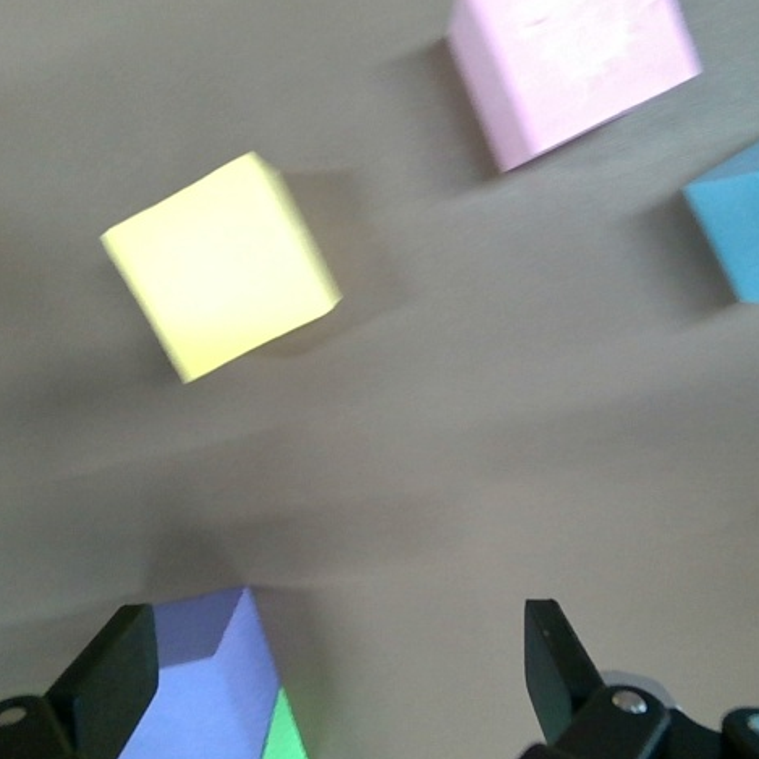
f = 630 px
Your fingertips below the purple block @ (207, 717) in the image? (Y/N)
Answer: N
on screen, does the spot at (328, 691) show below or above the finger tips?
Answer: below
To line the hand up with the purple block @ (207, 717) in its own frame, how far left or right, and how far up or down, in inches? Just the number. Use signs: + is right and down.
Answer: (-2.4, 3.5)
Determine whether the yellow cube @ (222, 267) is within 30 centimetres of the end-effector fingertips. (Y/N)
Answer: Y
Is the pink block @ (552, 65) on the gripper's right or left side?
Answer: right
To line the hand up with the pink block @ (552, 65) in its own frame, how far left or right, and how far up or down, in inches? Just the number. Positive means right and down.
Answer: (2.7, -6.4)
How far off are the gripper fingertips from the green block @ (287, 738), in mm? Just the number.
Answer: 199
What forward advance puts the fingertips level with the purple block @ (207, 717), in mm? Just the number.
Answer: 85
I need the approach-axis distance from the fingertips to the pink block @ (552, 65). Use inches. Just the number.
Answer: 2.6
